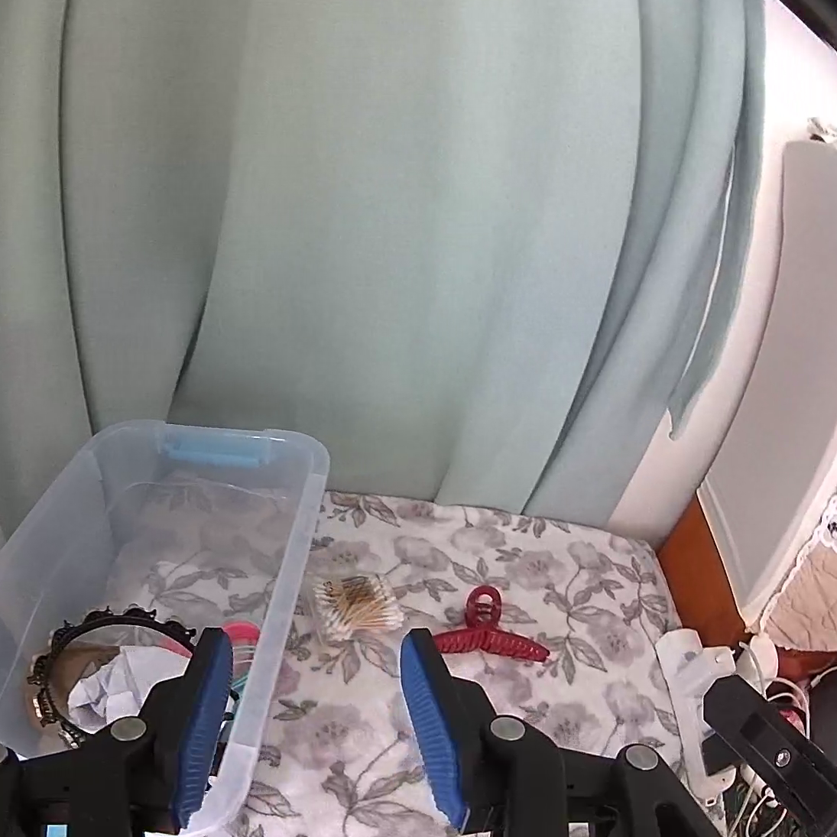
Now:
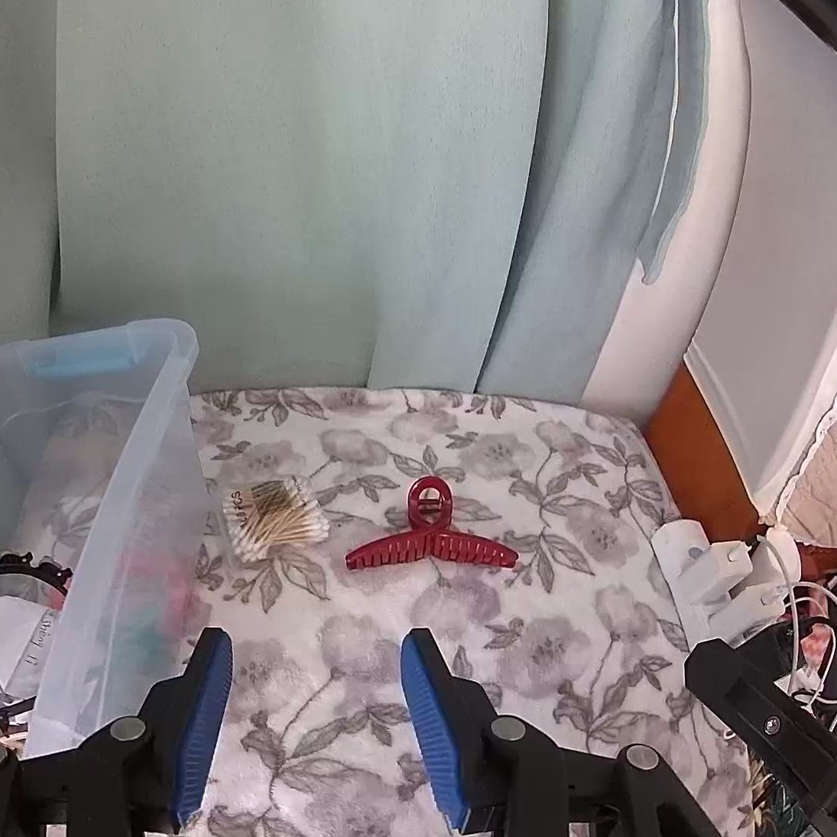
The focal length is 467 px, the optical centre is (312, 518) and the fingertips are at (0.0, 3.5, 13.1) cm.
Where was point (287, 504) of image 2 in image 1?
[370, 597]
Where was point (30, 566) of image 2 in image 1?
[156, 622]
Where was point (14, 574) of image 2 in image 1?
[141, 626]
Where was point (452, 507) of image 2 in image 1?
[500, 610]
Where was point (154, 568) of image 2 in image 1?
[250, 637]
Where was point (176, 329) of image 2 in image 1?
[309, 444]
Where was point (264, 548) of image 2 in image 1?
[350, 631]
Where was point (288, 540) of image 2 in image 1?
[368, 626]
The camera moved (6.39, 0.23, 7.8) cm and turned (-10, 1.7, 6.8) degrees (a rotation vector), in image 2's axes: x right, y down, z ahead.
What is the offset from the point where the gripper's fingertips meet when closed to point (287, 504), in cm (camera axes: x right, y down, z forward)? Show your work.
Same point in image 1: (370, 597)
Lens distortion: small
Corrected for the turn = (370, 597) rotated by (10, -1.7, -6.8) degrees = (359, 508)
Parallax in x = 359 − 287 = 72 px
Pixels from centre = 359 − 312 = 47 px
Depth = (focal length × move right − pixels from centre × move ahead) / parallax = (467 × 6.39 − 47 × 7.8) / 72 = (2984.13 − 366.6) / 72 = 2617.53 / 72 = 36.4 cm
Right of the camera = (x − centre x) × depth / focal length = (287 − 312) × 36.4 / 467 = -1.9 cm
Down from the camera = (y − centre y) × depth / focal length = (504 − 518) × 36.4 / 467 = -1.1 cm
From the fingertips = (right, down, depth) − fingertips = (-1.9, -1.1, 36.4) − (0.0, 3.5, 13.1) = (-1.9, -4.6, 23.3) cm
Would the fingertips close on that exact spot? no
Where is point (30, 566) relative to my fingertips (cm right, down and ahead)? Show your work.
Same point in image 1: (156, 622)
Lens distortion: too large to triangulate
Depth by eye ≈ 26.6 cm
Right of the camera ≈ -18.6 cm
Down from the camera ≈ 3.2 cm
From the fingertips = (right, down, depth) − fingertips = (-18.6, 3.2, 26.6) − (0.0, 3.5, 13.1) = (-18.6, -0.3, 13.5) cm
Would the fingertips close on that exact spot? no
